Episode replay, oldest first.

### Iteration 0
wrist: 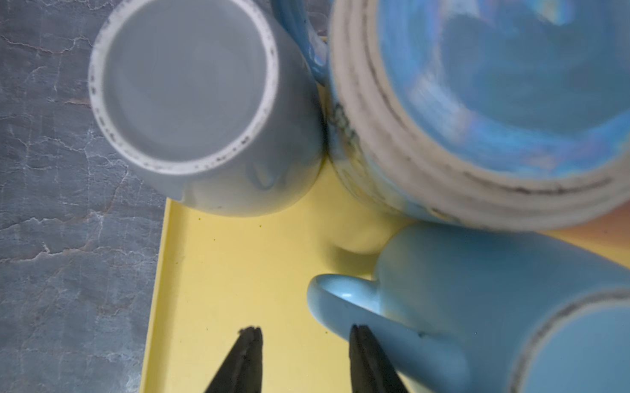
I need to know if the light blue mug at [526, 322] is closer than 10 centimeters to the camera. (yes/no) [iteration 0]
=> yes
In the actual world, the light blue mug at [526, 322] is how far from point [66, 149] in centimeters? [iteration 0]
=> 25.0 centimeters

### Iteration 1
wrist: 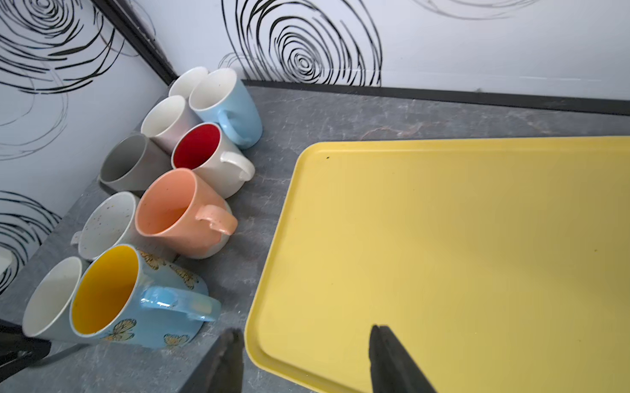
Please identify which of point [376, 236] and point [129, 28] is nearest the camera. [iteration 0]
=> point [129, 28]
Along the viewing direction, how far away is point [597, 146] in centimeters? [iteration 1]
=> 28.9 centimeters
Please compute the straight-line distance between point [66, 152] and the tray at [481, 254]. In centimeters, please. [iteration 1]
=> 79.2 centimeters
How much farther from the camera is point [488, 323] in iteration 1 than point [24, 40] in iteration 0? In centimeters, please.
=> 7.4 centimeters
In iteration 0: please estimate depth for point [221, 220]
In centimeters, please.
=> 17.5 centimeters
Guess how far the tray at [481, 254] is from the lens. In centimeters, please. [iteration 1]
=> 28.6 centimeters
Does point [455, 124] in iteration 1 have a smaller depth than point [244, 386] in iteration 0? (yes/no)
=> no
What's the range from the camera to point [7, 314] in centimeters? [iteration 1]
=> 49.1 centimeters
